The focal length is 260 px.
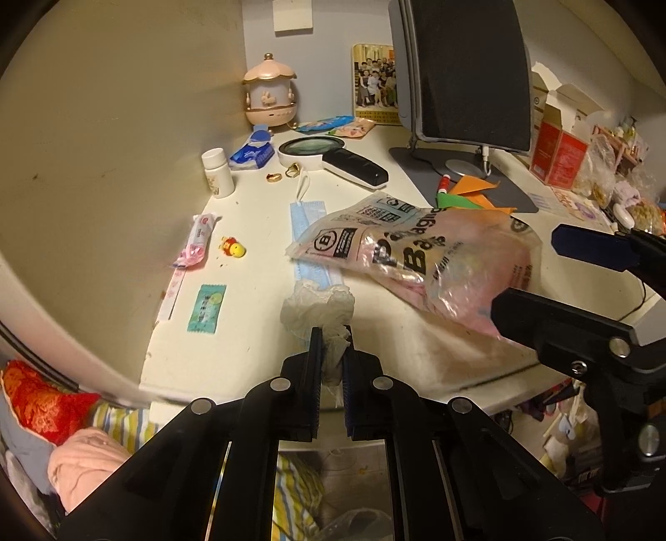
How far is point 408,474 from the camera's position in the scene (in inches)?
1.68

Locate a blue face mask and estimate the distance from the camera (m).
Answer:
(301, 216), 0.262 m

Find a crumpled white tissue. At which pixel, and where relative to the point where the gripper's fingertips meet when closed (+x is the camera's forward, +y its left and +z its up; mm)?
(316,308), offset (0, 7, 15)

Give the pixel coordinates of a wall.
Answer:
(104,146)

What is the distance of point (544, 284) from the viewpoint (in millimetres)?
197

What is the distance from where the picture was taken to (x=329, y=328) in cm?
12.5

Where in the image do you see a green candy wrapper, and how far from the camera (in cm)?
(206,308), 19.0 cm

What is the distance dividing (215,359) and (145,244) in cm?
11.2

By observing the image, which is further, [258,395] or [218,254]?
[218,254]

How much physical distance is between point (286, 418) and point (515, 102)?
438 millimetres

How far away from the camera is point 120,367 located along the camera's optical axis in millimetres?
125

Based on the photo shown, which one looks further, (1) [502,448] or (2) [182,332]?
(2) [182,332]

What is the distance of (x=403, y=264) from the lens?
0.538 ft

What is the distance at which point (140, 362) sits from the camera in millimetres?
149

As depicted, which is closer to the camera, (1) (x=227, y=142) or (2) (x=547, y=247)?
(2) (x=547, y=247)

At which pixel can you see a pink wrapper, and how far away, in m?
(198,239), 0.230 m

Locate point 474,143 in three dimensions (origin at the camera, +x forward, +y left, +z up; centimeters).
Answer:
(26.9, -18.9, 16.7)

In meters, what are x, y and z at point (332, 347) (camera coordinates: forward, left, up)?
(0.109, -0.001, -0.034)

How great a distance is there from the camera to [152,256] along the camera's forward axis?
183 mm

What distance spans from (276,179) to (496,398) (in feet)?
1.14

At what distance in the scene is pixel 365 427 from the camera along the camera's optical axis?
65mm
